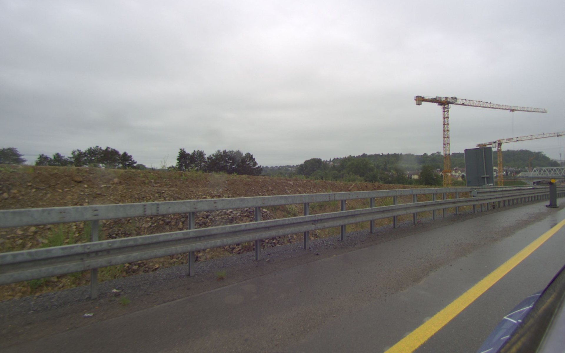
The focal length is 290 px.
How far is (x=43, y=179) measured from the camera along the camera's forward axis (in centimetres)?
912

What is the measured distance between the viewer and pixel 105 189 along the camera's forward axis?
9853 millimetres

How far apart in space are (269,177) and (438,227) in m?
9.47

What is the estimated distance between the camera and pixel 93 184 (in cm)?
977

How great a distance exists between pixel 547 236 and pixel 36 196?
13937 millimetres

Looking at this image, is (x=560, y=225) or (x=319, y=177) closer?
(x=560, y=225)

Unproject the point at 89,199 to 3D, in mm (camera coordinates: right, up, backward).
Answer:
(-5987, -799, -9246)

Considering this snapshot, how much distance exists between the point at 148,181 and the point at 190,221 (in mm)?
3870

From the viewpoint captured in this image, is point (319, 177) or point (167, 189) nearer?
point (167, 189)

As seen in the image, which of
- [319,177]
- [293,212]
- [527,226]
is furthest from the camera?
[319,177]

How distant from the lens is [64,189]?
9.21 m

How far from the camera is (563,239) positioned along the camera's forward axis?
6.99 meters

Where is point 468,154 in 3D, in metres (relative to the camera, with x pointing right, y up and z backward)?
(10.36, 0.96, -15.96)

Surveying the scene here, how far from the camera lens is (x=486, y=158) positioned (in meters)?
15.3

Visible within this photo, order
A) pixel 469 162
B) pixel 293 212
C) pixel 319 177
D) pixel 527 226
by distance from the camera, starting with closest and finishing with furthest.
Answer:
1. pixel 527 226
2. pixel 293 212
3. pixel 469 162
4. pixel 319 177

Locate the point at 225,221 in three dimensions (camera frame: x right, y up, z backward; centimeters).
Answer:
(-159, -138, -878)

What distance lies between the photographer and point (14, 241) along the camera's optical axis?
7195 mm

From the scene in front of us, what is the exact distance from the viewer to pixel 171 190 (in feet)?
37.3

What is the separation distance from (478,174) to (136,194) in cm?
1657

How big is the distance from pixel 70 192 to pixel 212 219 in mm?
4593

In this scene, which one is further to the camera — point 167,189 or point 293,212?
point 293,212

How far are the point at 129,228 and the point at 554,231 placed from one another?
1188 centimetres

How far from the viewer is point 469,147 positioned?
15898 mm
